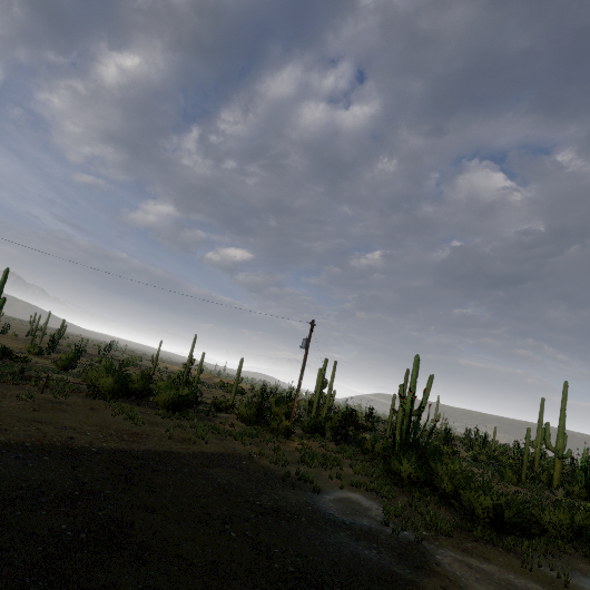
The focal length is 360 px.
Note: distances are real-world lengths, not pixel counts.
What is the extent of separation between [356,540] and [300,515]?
5.29ft

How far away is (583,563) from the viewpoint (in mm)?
12842

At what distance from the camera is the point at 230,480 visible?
11.1 metres

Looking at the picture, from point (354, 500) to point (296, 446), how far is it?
7037mm

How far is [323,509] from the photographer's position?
11.0 meters

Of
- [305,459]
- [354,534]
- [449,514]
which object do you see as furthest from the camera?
[305,459]

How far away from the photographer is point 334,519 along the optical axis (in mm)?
10372

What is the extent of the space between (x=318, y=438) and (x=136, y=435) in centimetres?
1445

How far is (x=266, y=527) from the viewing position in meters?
8.31

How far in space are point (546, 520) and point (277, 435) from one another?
44.4 feet

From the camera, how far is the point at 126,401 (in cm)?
2075

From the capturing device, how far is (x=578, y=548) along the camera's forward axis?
1435cm

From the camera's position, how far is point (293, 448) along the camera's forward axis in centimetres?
2043

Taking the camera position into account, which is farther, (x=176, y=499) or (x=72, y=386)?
(x=72, y=386)

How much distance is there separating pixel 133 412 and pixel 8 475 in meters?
9.50

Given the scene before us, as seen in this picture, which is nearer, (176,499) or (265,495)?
(176,499)

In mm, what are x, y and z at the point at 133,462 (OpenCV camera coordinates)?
(-4911, 5122, 10212)

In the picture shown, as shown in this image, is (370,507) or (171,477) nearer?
(171,477)

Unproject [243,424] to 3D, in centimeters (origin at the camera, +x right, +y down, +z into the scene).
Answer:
(-353, 888, 2337)

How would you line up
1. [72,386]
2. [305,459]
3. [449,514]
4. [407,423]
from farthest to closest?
[407,423] → [72,386] → [305,459] → [449,514]

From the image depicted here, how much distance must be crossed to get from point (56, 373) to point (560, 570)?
3763cm

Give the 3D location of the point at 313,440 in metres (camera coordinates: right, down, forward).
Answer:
(1.21, 10.07, 23.92)

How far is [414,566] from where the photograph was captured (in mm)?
8549
